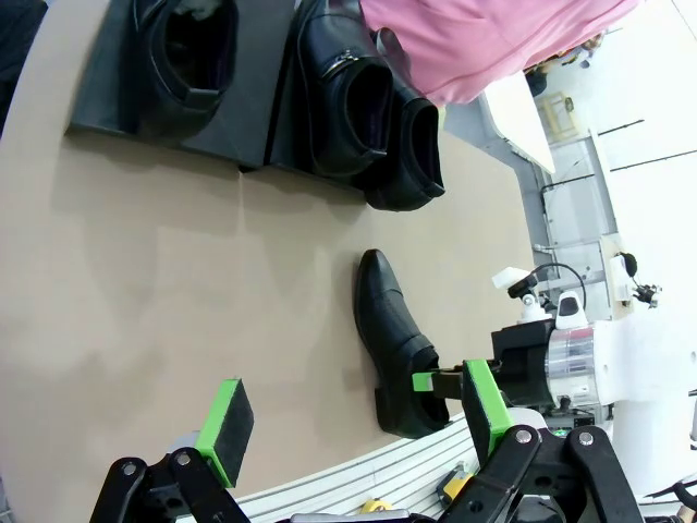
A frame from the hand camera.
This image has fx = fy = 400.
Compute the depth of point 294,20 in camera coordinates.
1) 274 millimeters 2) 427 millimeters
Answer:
2
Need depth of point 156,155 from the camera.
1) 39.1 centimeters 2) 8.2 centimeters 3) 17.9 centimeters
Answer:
1
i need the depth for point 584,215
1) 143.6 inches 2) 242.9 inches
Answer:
1
